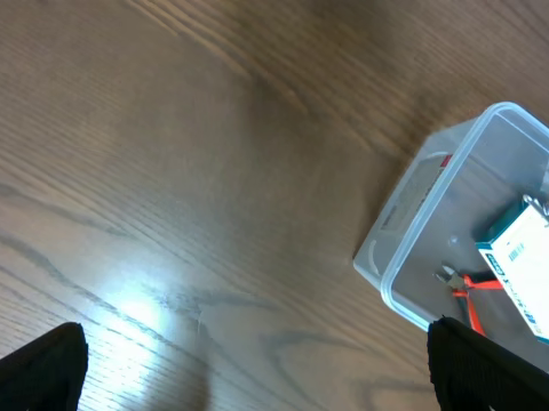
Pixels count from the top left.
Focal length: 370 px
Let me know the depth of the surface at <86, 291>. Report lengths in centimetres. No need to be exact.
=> The estimated depth of the surface at <86, 291> from the camera is 33 centimetres.
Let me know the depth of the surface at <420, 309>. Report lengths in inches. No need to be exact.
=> Along the camera's viewing axis, the surface at <420, 309> is 15 inches out.
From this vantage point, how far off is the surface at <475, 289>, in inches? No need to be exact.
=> In this image, the depth of the surface at <475, 289> is roughly 16 inches.
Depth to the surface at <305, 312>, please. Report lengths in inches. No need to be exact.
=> The surface at <305, 312> lies at roughly 14 inches from the camera.
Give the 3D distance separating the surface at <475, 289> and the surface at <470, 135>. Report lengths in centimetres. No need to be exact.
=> The distance from the surface at <475, 289> to the surface at <470, 135> is 19 centimetres.
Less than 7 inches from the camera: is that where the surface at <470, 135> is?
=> No
